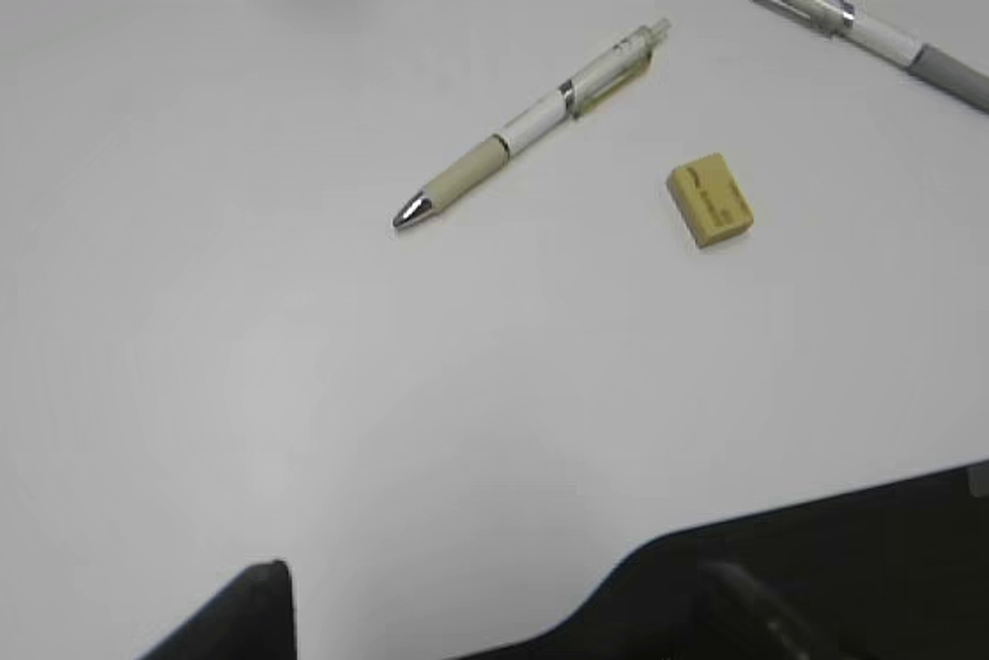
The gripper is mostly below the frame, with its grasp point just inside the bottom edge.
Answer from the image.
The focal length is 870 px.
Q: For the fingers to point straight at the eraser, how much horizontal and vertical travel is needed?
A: 3.4 in to the right, 1.1 in up
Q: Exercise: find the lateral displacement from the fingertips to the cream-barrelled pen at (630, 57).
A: 2.4 in to the right
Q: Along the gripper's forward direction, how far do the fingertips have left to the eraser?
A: 9.7 in
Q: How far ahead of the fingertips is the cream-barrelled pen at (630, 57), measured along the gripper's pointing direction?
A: 11.2 in
